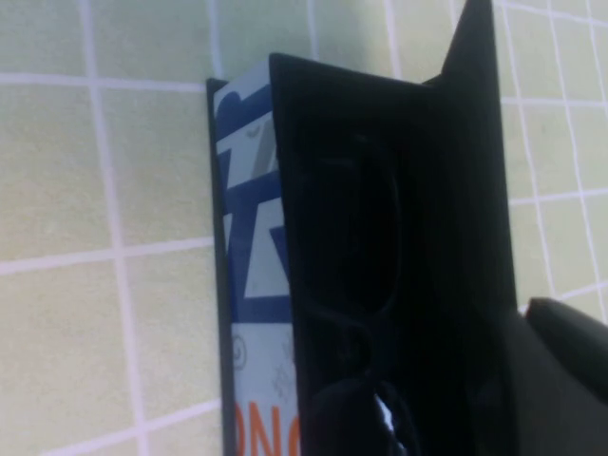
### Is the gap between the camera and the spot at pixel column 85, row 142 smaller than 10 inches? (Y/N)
Y

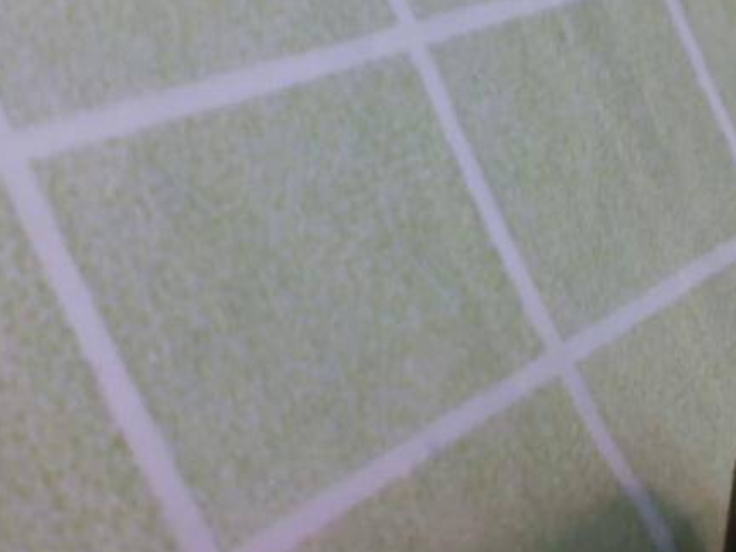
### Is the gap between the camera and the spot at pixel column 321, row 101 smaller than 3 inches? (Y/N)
N

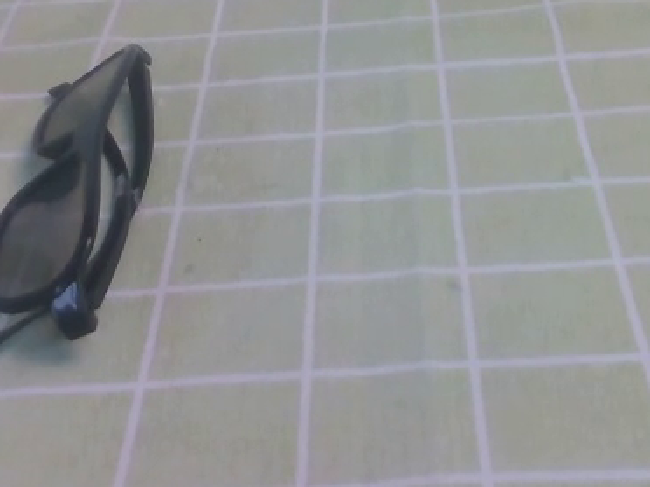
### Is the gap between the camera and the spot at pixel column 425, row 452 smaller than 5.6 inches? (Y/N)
N

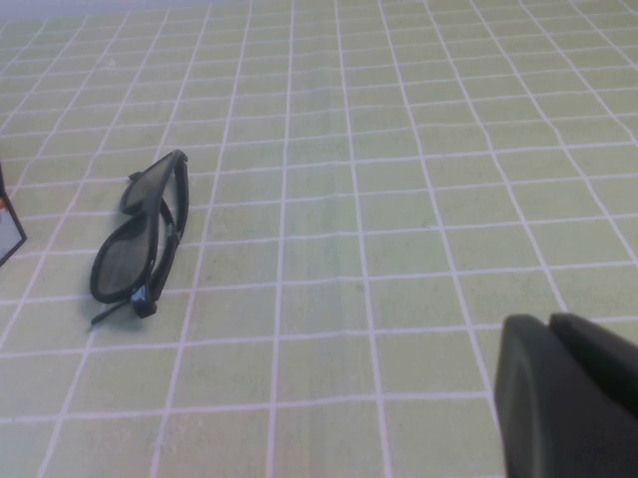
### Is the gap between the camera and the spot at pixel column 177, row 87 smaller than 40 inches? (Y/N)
Y

